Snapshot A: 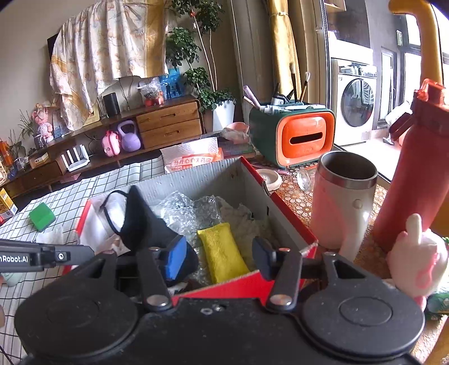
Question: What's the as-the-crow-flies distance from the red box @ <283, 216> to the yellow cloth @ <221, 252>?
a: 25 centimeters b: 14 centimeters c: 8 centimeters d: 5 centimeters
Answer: c

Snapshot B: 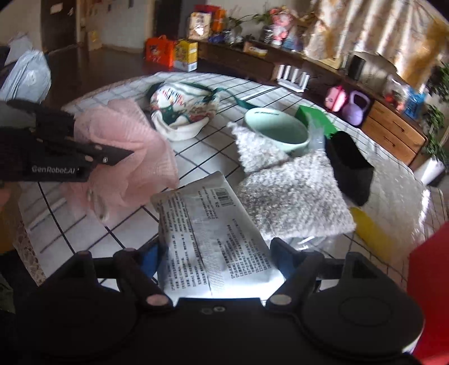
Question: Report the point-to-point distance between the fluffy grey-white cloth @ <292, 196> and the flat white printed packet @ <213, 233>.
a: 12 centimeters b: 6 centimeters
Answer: a

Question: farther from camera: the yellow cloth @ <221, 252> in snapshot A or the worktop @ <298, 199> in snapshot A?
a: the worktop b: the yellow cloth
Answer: a

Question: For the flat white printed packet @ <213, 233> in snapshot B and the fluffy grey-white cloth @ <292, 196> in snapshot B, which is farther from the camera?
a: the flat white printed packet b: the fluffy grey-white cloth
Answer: b

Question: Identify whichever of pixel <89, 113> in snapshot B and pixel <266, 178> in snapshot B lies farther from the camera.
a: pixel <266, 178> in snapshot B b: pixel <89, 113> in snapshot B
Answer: a

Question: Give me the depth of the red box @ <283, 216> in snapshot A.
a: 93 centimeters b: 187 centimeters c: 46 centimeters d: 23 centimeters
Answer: d

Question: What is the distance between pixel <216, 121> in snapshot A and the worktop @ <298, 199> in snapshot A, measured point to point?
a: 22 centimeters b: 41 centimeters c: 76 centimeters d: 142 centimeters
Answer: d

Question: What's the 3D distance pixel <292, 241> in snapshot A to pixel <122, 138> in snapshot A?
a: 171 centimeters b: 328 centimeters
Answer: a

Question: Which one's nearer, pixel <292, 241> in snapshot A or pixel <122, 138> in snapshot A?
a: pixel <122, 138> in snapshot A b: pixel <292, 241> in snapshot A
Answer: b

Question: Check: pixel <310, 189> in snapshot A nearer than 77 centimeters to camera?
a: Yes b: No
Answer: a

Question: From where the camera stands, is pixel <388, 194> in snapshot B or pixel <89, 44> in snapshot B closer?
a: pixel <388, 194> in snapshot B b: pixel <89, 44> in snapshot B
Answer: a

